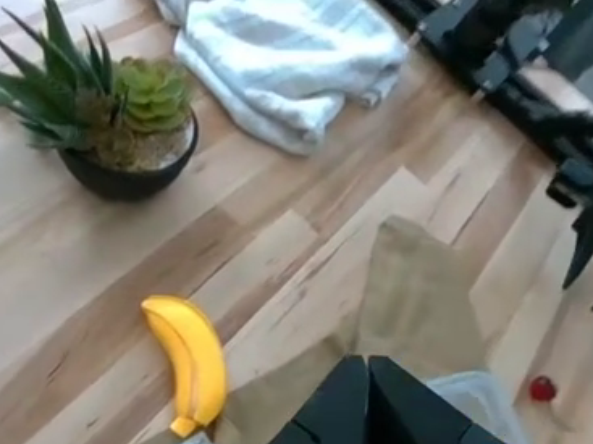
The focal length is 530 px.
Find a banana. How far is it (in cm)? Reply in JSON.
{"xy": [181, 325], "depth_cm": 35.3}
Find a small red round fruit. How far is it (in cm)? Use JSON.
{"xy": [540, 386], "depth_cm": 48.0}
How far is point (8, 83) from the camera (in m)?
0.32
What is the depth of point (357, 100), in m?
0.57
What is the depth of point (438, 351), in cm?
46.0
